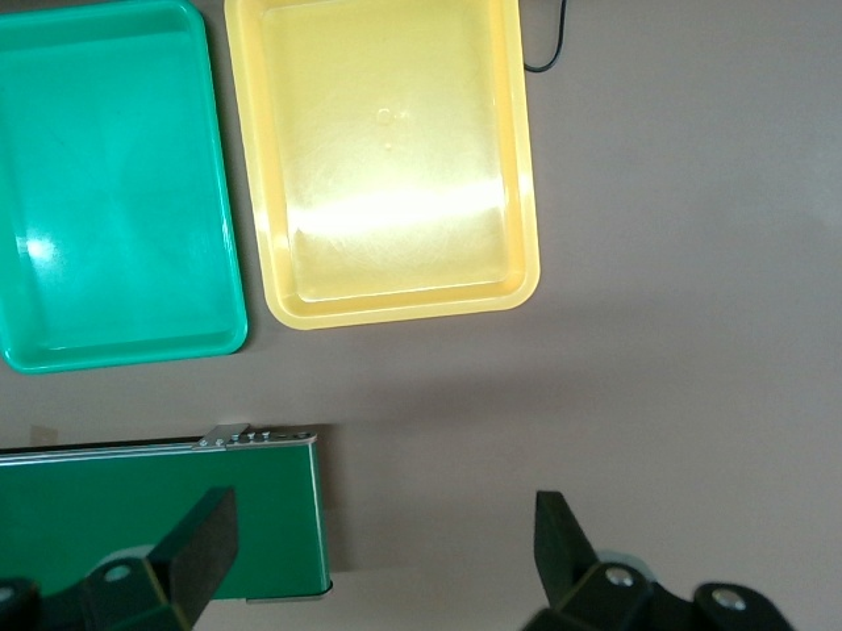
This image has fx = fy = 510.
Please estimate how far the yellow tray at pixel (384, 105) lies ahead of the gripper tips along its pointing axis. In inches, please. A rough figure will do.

The yellow tray at pixel (384, 105): 14 inches.

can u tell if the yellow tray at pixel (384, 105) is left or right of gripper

Hmm, left.

